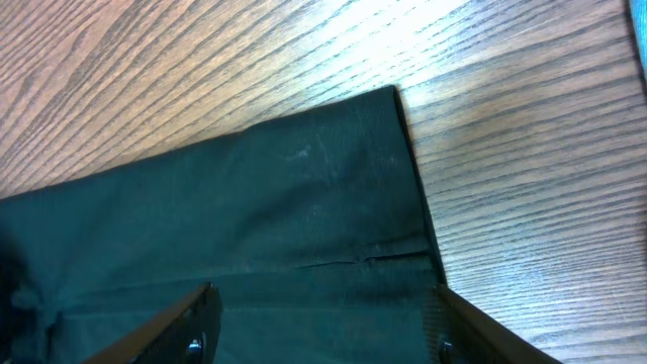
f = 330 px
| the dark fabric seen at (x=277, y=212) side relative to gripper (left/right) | left |
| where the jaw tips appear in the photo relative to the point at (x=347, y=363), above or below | above |
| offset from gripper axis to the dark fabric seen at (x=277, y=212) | 30 mm to the left, then 41 mm down |
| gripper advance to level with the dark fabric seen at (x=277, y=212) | 121 mm |
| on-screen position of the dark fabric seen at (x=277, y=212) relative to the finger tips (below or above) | above |
